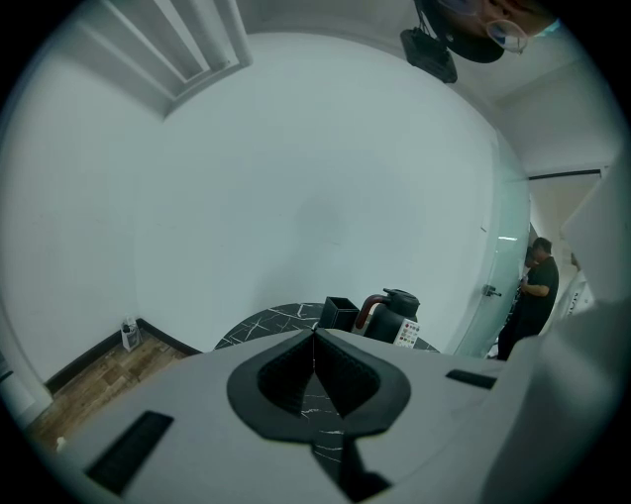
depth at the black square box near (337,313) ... 43.0cm
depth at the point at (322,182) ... 65.2cm
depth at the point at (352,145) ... 63.0cm
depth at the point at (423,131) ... 62.3cm
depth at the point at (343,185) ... 65.7cm
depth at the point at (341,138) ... 62.3cm
